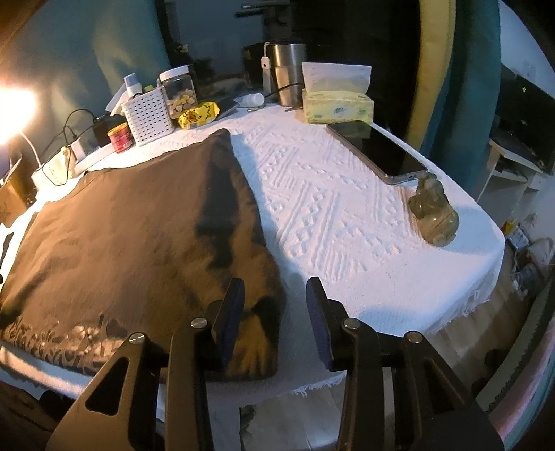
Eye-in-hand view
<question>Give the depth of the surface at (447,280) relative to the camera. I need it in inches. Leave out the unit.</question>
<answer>5.0</answer>
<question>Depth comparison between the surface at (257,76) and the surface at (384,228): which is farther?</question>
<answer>surface at (257,76)</answer>
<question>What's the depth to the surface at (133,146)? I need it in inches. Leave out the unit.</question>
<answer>15.6</answer>
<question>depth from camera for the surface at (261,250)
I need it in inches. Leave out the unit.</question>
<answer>6.2</answer>
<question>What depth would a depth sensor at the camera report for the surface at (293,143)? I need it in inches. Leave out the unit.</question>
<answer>11.3</answer>
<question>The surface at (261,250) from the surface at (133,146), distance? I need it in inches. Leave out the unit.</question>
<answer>17.7</answer>
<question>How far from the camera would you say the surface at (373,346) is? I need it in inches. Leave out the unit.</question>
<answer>2.4</answer>
